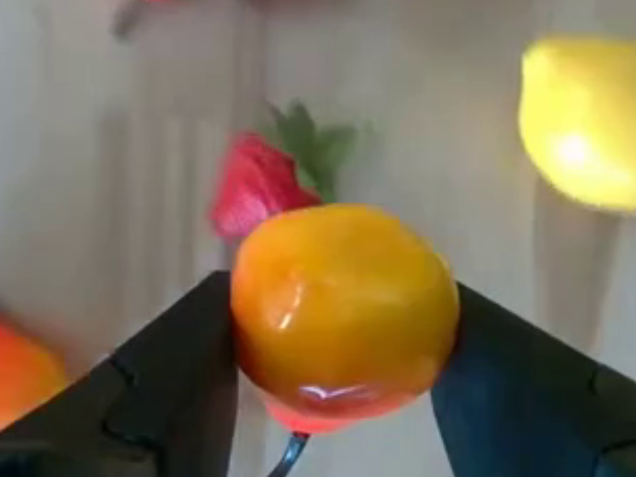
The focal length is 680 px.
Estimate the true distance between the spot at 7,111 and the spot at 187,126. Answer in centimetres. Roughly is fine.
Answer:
Roughly 5 cm.
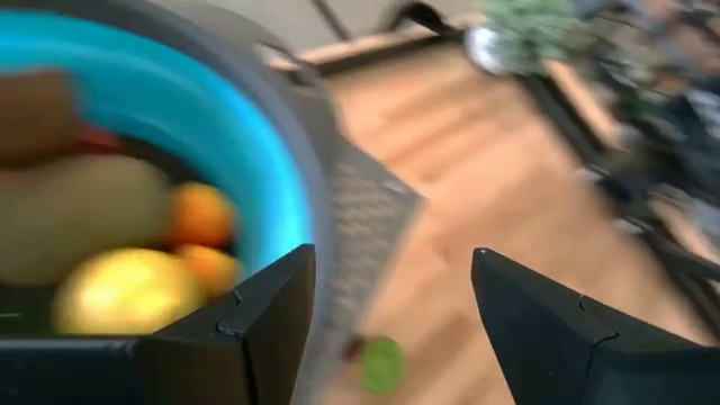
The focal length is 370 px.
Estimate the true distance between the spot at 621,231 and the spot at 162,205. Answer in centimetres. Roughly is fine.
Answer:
Roughly 69 cm.
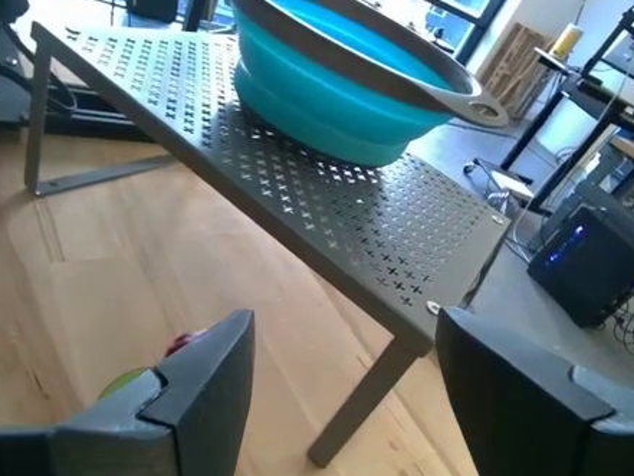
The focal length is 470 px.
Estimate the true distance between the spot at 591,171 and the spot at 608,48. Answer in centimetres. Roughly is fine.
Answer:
Roughly 74 cm.
